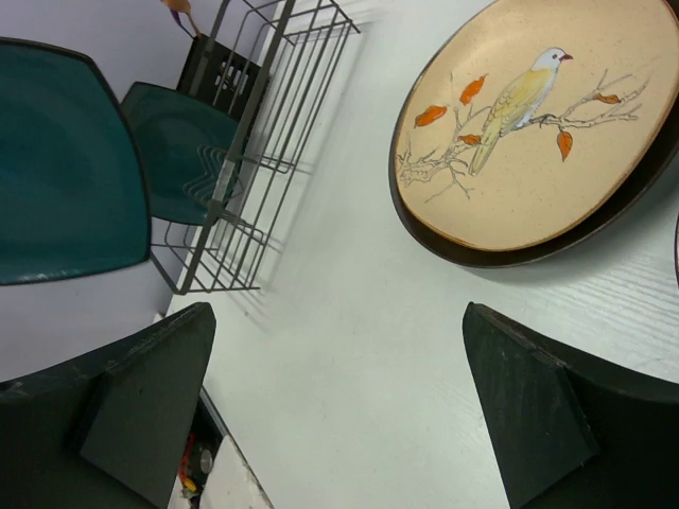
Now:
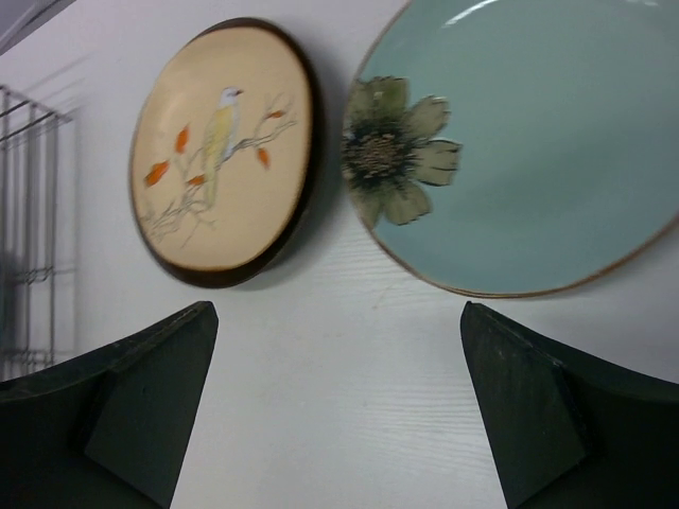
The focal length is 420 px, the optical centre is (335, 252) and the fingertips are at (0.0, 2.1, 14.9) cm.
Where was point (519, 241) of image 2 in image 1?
out of view
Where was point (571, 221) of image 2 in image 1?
out of view
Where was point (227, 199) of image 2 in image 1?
[497, 173]
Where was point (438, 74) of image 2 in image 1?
out of view
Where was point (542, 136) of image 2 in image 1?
out of view
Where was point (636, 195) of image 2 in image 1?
out of view
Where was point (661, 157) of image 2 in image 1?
out of view
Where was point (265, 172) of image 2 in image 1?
[560, 162]
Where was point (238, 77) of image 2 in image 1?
[574, 40]
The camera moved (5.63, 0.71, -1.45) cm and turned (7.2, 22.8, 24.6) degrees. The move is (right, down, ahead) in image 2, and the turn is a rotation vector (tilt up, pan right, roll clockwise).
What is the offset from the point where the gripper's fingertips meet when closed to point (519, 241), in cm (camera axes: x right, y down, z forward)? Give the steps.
Same point in image 1: out of view, so can't triangulate
Depth ≈ 22.6 cm
Right of the camera = (x - centre x) × depth / focal length = (519 - 335) × 22.6 / 420 = 9.9 cm
Down from the camera = (y - centre y) × depth / focal length = (241 - 252) × 22.6 / 420 = -0.6 cm
From the fingertips = (right, down, depth) - fingertips = (9.9, -0.6, 22.6) - (0.0, 2.1, 14.9) = (9.9, -2.7, 7.7) cm
Would the fingertips close on that exact spot? no
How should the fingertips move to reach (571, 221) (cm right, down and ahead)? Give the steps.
Same point in image 1: out of view, so can't triangulate
Depth ≈ 21.4 cm
Right of the camera ≈ 12.2 cm
Down from the camera ≈ -1.6 cm
From the fingertips = (right, down, depth) - fingertips = (12.2, -1.6, 21.4) - (0.0, 2.1, 14.9) = (12.2, -3.7, 6.5) cm
Would the fingertips close on that exact spot? no
